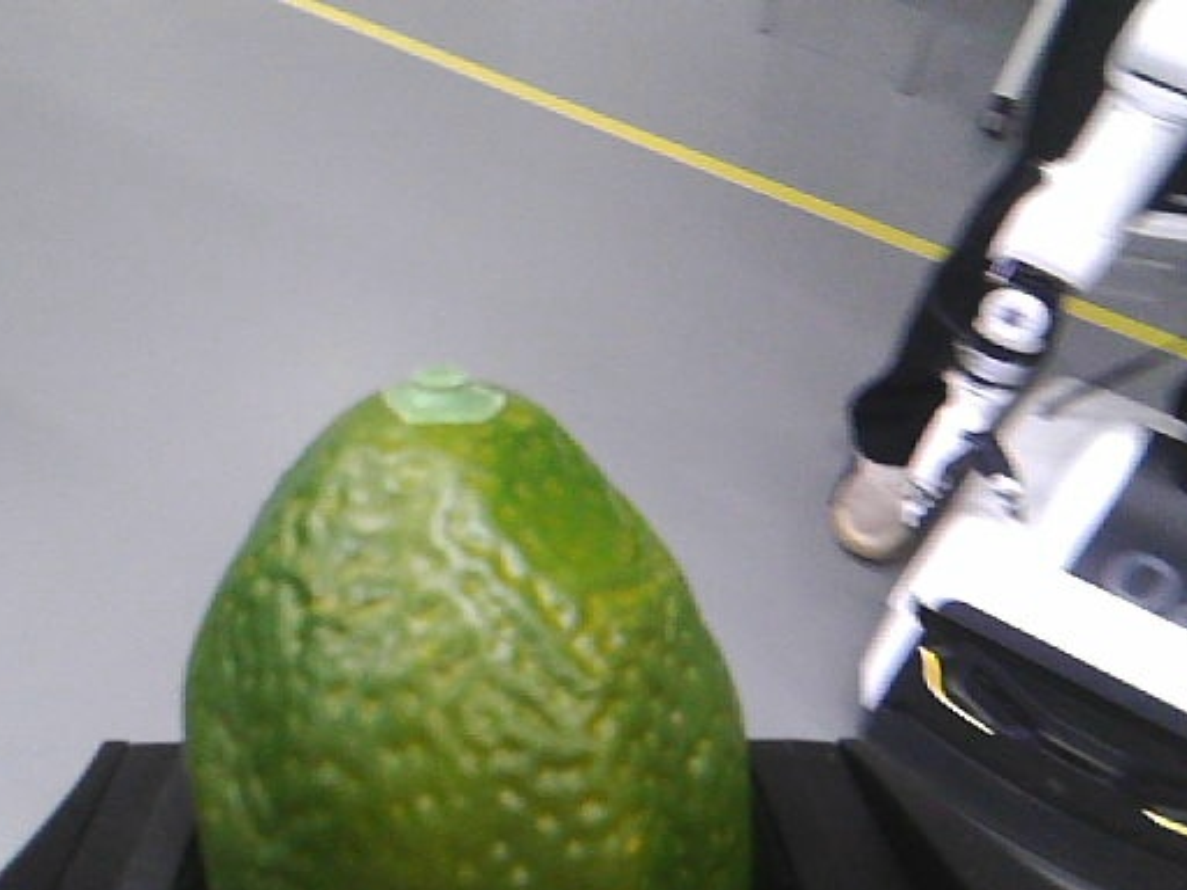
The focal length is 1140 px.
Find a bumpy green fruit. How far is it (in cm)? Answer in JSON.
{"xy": [471, 721], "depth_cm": 9.3}
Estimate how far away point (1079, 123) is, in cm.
101.8
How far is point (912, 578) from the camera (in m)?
1.234
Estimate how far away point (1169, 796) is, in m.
1.105
